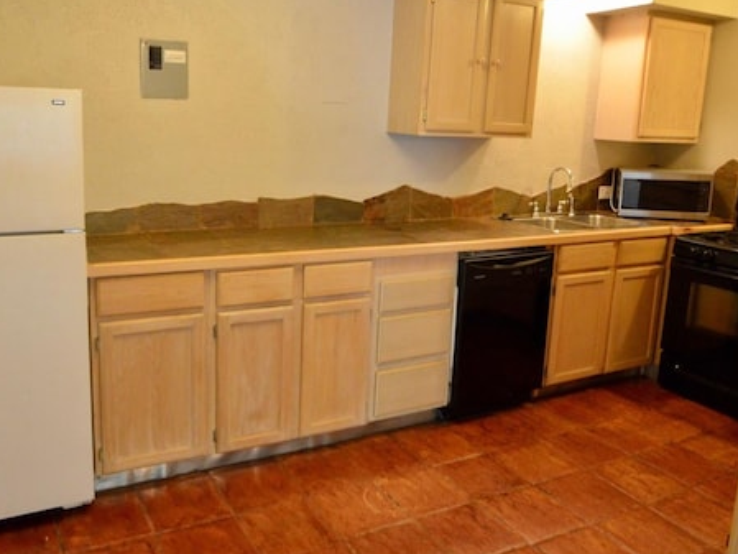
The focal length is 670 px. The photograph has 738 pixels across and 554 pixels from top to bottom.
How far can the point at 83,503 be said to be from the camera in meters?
2.42

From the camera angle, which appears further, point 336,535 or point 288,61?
point 288,61

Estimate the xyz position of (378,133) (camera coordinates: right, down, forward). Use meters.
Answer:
(0.05, -0.75, 3.49)

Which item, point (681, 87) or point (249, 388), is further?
point (681, 87)

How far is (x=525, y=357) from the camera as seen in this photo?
349 cm

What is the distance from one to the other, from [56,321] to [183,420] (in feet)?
2.18

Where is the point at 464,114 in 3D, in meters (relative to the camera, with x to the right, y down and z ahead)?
(0.48, -0.82, 3.40)

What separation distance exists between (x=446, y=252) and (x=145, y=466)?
1570mm

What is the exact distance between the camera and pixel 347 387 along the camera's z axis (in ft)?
9.80

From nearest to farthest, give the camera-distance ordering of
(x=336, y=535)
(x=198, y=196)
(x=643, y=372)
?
(x=336, y=535) → (x=198, y=196) → (x=643, y=372)

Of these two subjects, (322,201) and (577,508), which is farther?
(322,201)

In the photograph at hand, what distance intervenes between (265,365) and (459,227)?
137 cm

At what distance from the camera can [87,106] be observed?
2735 millimetres

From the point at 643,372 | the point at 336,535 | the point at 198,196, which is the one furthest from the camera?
the point at 643,372

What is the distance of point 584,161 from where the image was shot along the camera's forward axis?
4.38 m

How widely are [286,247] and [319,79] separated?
38.6 inches

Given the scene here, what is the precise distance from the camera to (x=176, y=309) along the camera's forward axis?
8.22ft

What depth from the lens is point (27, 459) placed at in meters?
2.26

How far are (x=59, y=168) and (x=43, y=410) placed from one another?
0.82 meters

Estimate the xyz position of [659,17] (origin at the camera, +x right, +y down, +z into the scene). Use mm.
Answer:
(1702, -1527, 4024)

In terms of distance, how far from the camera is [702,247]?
3.73m

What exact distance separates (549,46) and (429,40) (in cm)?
113

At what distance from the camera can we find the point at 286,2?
3101 mm
